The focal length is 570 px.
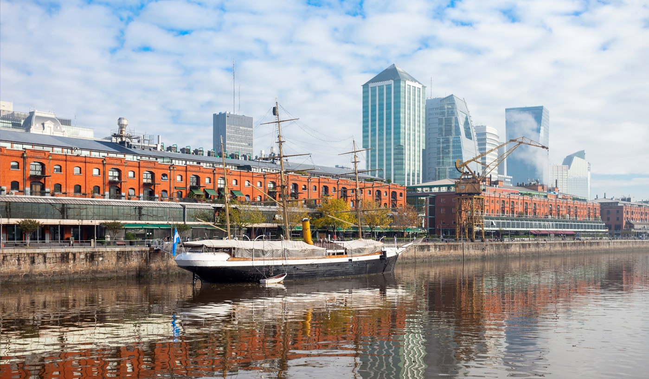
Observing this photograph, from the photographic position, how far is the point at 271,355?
2584 centimetres

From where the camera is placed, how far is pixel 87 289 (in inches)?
1971

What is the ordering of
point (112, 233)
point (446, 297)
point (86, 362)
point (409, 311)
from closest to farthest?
point (86, 362) < point (409, 311) < point (446, 297) < point (112, 233)

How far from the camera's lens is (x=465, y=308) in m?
41.3

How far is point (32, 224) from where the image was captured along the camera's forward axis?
202 feet

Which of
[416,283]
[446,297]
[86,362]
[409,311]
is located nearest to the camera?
[86,362]

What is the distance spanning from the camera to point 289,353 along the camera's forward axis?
26.3 m

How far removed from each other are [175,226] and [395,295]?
3910 cm

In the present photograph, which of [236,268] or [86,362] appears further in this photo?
[236,268]

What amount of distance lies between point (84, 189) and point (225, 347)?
5930 cm

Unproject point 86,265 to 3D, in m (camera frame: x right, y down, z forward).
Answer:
(-23.57, 7.47, 56.62)

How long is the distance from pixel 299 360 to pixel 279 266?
3389 cm

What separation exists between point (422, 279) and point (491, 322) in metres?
30.7

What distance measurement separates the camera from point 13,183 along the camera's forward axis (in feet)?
240

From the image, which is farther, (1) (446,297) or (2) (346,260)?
(2) (346,260)

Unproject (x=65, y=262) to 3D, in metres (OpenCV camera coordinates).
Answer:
(-24.93, 7.06, 55.19)

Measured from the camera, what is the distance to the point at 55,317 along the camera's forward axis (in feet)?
118

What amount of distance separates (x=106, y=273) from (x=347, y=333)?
117ft

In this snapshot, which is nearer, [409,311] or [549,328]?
[549,328]

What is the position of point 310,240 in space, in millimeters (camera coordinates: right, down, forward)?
(-1719, 6157, 68500)

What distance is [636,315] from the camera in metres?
38.2

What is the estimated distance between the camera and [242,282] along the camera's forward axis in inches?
2237

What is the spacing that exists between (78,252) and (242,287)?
16859 mm
